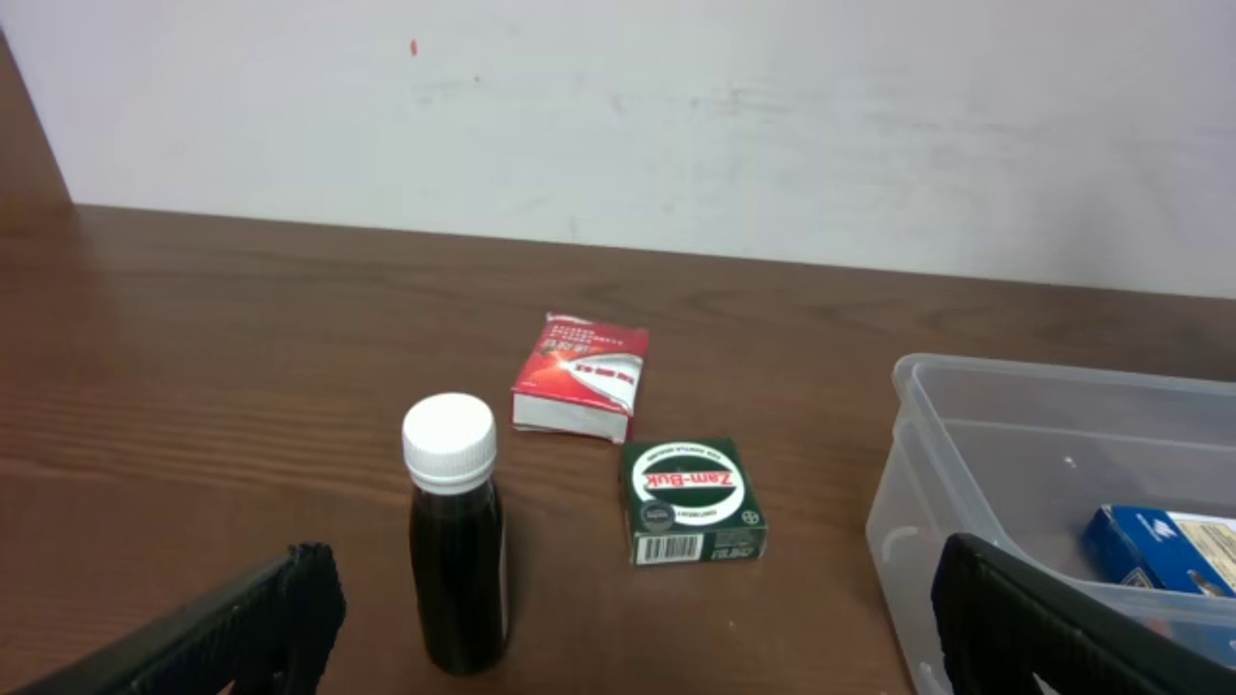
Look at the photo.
How much jaw opening does the dark green Zam-Buk box seen at (698,522) require, in m? Just the number. -> 0.063
How far away does the dark green Zam-Buk box seen at (698,522) sit from the point where this was shot, in m? Just the number. -> 0.290
From the dark green Zam-Buk box seen at (698,522), how far is the bottle seen at (456,529), in m? Just the number. -> 0.123
